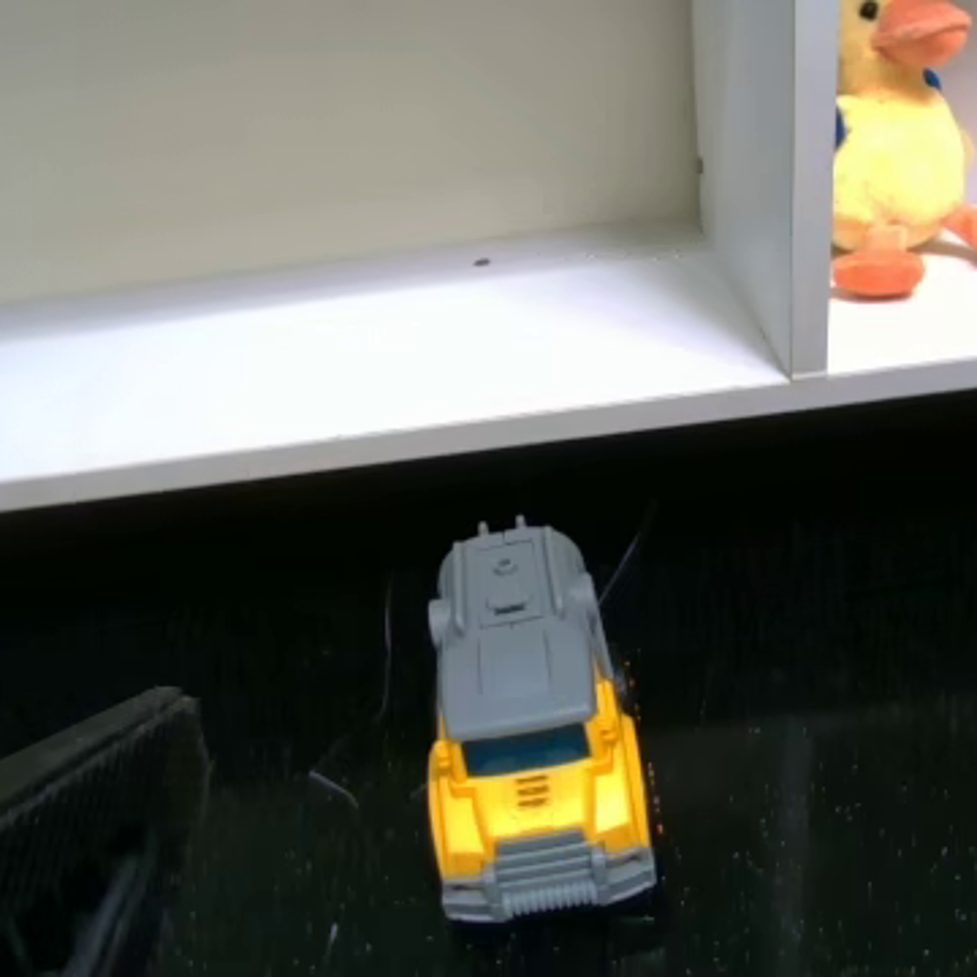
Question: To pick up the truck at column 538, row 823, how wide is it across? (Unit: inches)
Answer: 1.9

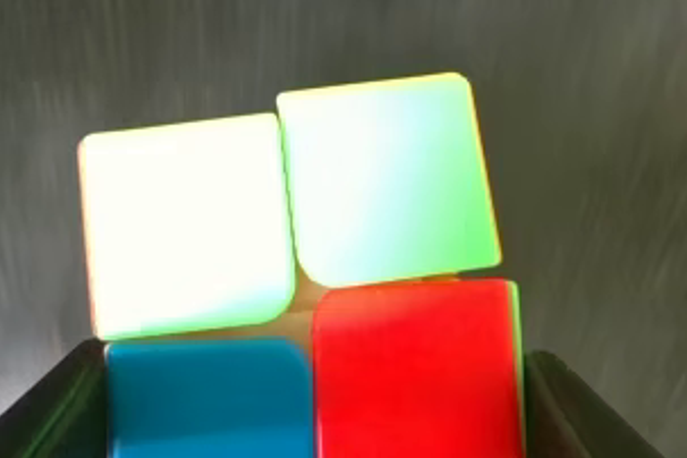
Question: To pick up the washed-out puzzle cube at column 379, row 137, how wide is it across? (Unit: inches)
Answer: 0.9

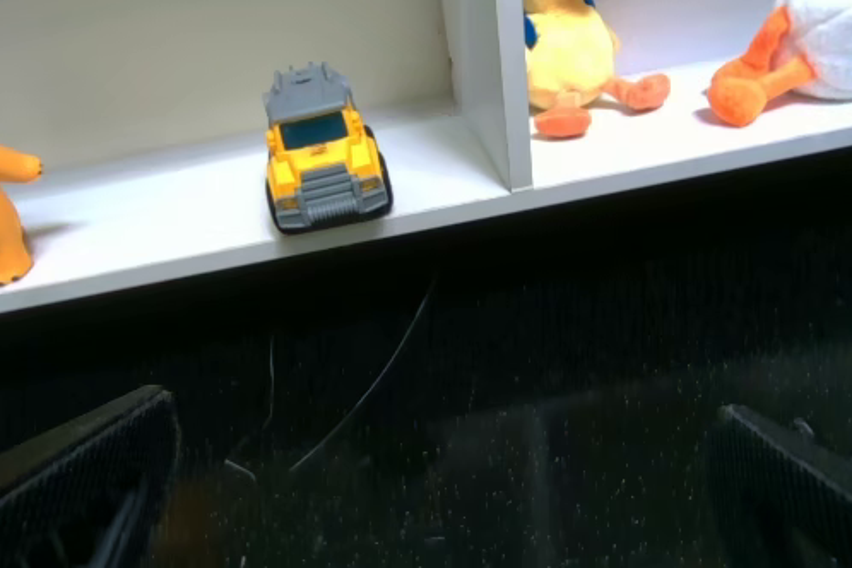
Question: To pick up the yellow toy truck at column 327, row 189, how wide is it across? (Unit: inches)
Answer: 2.1

